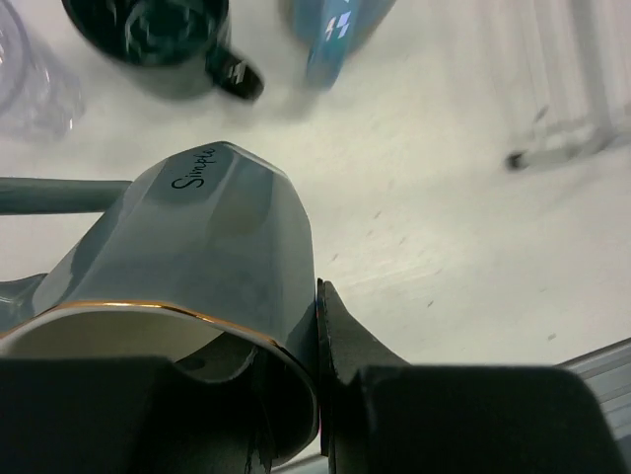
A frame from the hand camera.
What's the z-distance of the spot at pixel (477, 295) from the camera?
Looks like 35.0 centimeters.
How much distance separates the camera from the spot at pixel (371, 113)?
About 32.1 centimeters from the camera.
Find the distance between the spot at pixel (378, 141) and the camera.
Depth: 32.4 centimeters.
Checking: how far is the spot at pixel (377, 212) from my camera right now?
32.9 centimeters or so.
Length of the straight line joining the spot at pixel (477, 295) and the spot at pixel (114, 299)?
Around 32.7 centimeters, point to point.
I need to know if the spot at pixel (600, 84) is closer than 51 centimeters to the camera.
yes
